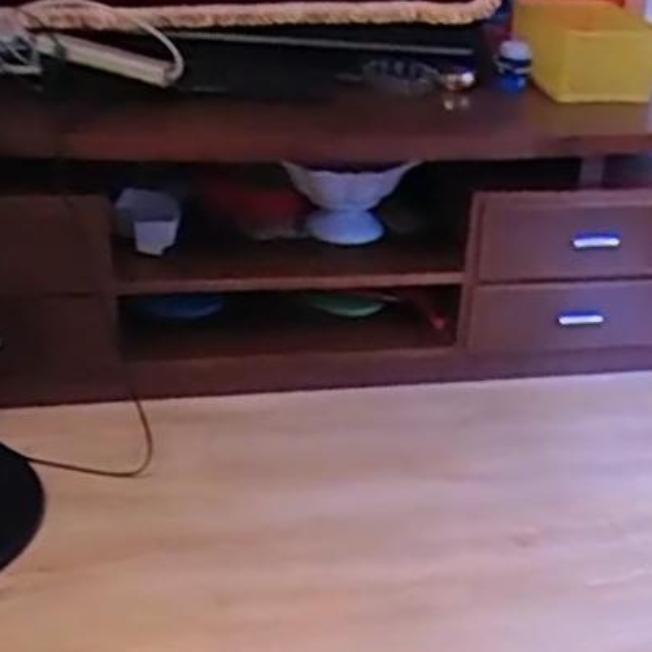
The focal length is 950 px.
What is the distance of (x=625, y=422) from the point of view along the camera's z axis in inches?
66.32

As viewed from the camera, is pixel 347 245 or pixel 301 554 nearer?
pixel 301 554

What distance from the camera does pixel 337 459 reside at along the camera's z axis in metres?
1.57

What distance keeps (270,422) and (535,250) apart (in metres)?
0.54

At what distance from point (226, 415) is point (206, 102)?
499mm

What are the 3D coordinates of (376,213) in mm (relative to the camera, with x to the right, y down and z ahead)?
(92, -194, 1709)

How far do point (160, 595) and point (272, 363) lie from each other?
1.716ft

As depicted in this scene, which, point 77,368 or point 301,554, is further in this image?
point 77,368

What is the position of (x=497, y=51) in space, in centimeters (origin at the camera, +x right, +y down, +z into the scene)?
(29.7, -46.4, 168.2)

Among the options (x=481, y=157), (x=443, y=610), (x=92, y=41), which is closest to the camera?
(x=443, y=610)

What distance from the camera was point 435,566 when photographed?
1.34m

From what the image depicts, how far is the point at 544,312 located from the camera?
1668mm

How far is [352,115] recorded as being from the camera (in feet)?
5.32

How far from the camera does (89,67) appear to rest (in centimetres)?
152.0

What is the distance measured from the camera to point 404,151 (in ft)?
5.46

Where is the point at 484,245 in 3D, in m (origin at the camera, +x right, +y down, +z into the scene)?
(0.266, -0.131, 1.595)

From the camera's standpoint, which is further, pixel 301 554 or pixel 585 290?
pixel 585 290

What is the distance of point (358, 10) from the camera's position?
1532 mm

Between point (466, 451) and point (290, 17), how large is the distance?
0.73 meters

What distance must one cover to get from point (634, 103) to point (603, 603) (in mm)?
863

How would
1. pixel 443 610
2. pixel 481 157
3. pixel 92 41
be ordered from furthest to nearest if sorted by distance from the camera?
pixel 481 157
pixel 92 41
pixel 443 610

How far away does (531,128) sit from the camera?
1573mm

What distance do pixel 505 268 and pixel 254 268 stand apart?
43.0cm
